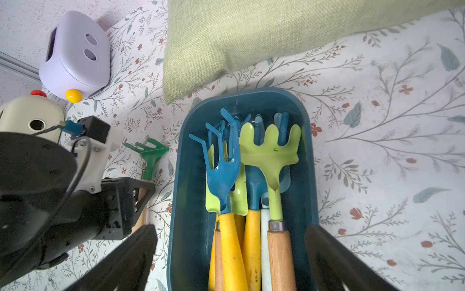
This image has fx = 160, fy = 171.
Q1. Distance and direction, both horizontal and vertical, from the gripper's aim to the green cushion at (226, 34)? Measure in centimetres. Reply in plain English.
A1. 0.6 cm left and 10.8 cm up to line up with the green cushion.

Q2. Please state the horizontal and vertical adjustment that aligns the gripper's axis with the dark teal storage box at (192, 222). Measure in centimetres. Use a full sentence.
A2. It's 5.4 cm left and 10.6 cm down in the gripper's frame.

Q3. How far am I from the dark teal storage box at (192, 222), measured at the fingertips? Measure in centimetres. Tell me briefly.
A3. Distance is 15.0 cm.

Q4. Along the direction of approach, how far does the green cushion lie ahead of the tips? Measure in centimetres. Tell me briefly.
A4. Approx. 15.6 cm.

